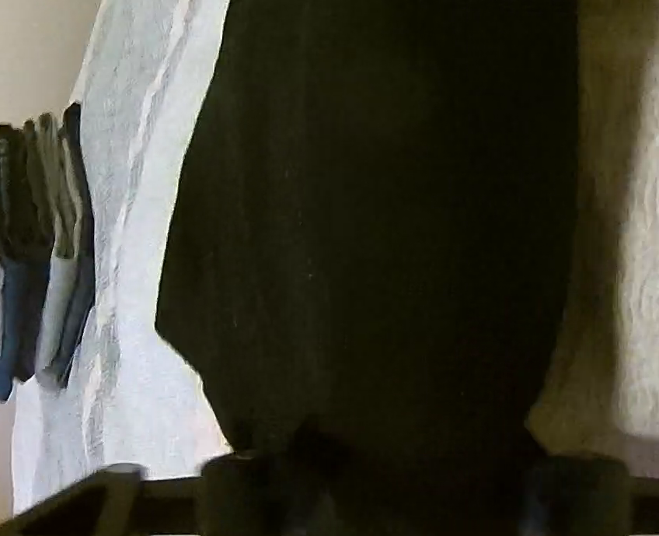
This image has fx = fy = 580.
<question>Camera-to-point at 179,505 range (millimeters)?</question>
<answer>The point at 179,505 sits about 85 millimeters away.</answer>
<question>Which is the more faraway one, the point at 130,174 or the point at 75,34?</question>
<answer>That's the point at 75,34.</answer>
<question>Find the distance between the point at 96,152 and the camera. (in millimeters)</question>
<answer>About 613 millimeters from the camera.</answer>
